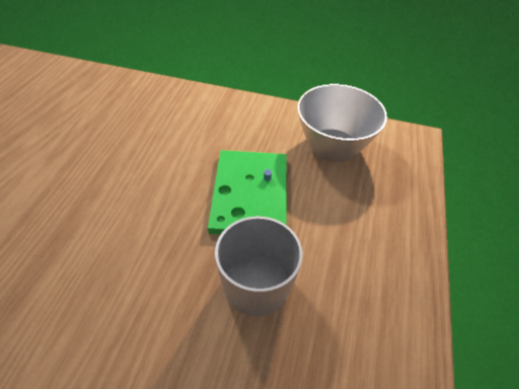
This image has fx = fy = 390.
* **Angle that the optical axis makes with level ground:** 50 deg
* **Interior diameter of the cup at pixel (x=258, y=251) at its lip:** 0.076 m
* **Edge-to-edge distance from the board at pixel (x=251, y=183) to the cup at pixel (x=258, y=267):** 0.026 m
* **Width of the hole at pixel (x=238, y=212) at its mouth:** 0.017 m
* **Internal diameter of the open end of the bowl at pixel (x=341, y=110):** 0.113 m
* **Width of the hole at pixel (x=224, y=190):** 0.016 m
